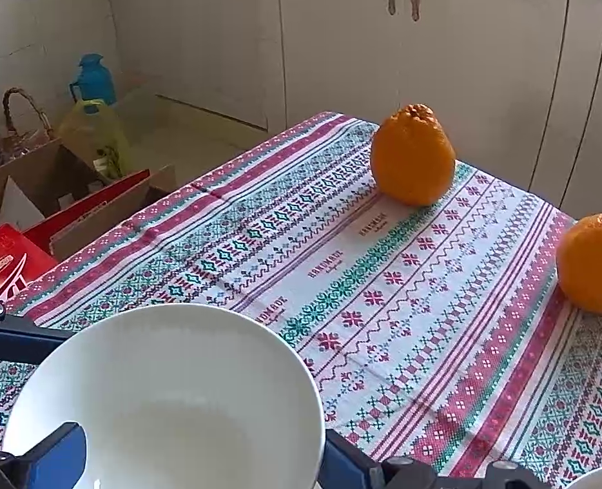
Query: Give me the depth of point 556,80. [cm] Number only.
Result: 87.0
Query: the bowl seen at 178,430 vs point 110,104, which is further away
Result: point 110,104
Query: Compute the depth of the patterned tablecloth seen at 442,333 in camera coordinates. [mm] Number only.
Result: 338
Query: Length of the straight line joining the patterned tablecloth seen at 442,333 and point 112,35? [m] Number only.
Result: 1.820
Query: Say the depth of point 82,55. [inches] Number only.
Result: 63.9
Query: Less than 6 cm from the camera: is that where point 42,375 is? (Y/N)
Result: N.
